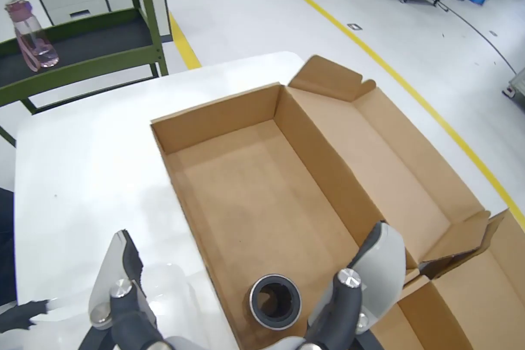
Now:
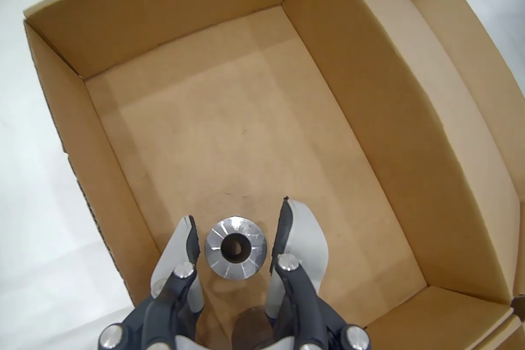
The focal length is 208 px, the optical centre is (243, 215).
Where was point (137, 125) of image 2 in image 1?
[194, 178]
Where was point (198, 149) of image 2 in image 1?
[227, 191]
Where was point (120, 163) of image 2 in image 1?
[183, 197]
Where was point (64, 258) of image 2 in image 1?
[142, 250]
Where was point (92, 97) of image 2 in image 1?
[170, 163]
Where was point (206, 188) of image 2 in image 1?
[231, 211]
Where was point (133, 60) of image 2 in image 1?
[193, 145]
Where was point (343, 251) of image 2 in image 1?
[314, 249]
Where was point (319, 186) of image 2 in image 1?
[297, 211]
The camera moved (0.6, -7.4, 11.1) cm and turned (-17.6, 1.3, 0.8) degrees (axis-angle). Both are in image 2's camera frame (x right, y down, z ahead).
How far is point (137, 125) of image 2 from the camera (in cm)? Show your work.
Same point in image 1: (194, 178)
Lens distortion: small
Without the rotation = (194, 178) rotated by (17.6, -1.3, -0.8) degrees = (182, 106)
Shift in x = 182 - 137 = 45 px
Pixels from centre = 182 - 243 = -61 px
Depth = (focal length * move right - pixels from centre * move ahead) / shift = (208 * 0.6 - (-61) * 11.1) / 45 = (124.8 - (-677.1)) / 45 = 801.9 / 45 = 17.8 cm
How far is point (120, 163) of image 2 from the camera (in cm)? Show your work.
Same point in image 1: (183, 197)
Lens distortion: small
Without the rotation = (183, 197) rotated by (17.6, -1.3, -0.8) degrees = (172, 129)
Shift in x = 172 - 120 = 52 px
Pixels from centre = 172 - 243 = -71 px
Depth = (focal length * move right - pixels from centre * move ahead) / shift = (208 * 0.6 - (-71) * 11.1) / 52 = (124.8 - (-788.1)) / 52 = 912.9 / 52 = 17.6 cm
